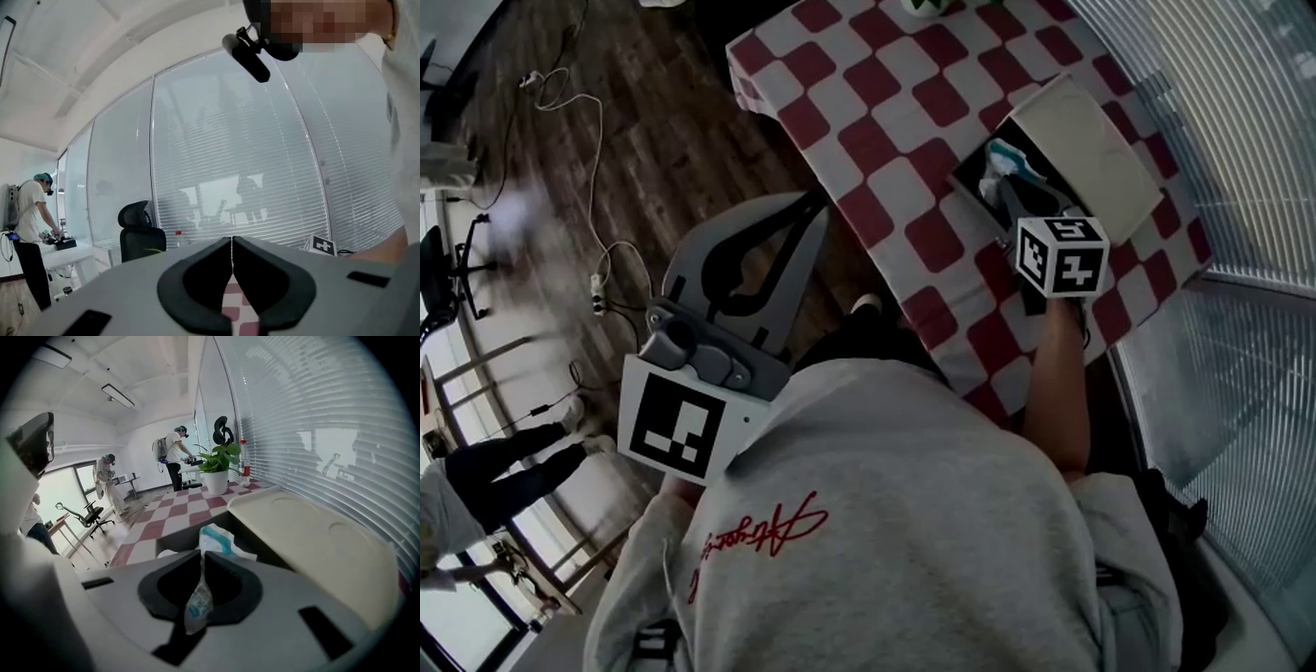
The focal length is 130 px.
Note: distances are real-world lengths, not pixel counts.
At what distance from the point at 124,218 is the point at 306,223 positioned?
3.705 ft

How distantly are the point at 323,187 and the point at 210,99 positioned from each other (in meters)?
0.950

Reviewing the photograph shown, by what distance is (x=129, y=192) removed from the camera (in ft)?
3.293

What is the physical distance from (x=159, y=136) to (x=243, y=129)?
2.100ft

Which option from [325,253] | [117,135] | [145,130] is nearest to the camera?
[325,253]

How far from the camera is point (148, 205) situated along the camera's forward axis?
902 mm

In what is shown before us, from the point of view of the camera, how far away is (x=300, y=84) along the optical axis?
2.290 feet

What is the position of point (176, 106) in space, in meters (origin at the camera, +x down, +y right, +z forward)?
(-0.486, -0.275, 0.996)

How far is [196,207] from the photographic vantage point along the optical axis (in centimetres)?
79.9

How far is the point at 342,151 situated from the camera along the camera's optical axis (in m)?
0.541

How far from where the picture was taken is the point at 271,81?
77.5 cm

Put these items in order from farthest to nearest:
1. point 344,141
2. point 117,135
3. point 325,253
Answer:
1. point 117,135
2. point 344,141
3. point 325,253

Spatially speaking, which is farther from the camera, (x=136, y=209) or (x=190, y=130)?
(x=190, y=130)

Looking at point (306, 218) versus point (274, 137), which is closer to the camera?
point (306, 218)

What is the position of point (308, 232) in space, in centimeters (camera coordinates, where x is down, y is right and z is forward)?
(35.4, 53.5, 54.1)

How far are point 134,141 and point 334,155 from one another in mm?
1479

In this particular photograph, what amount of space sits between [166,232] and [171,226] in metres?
0.065

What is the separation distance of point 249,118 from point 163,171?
0.688m

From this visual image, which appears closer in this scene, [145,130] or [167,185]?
[167,185]

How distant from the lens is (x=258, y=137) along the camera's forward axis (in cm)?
74.2

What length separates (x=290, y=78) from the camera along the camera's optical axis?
72.9 centimetres

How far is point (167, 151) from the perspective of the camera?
941mm

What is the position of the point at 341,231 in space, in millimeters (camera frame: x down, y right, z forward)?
(357, 736, 463)
